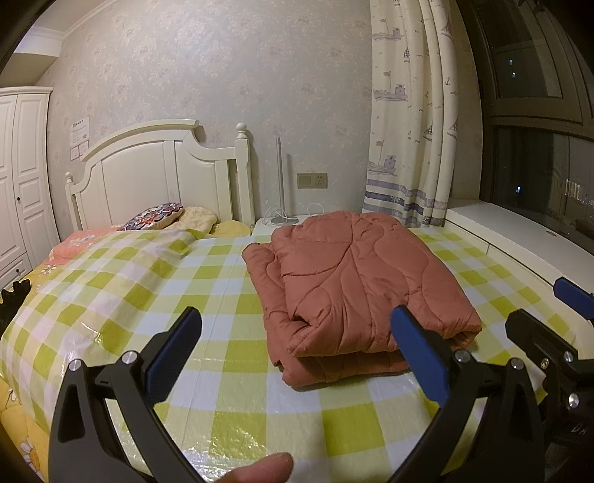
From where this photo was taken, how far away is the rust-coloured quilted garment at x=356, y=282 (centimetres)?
24.8 centimetres.
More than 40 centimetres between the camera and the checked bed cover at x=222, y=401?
No.
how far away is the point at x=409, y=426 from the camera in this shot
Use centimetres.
15.8 centimetres.
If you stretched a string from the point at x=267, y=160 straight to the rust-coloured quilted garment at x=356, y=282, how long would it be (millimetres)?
1162 millimetres.
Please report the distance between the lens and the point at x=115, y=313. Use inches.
11.7 inches.
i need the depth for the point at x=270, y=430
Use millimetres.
177 millimetres.
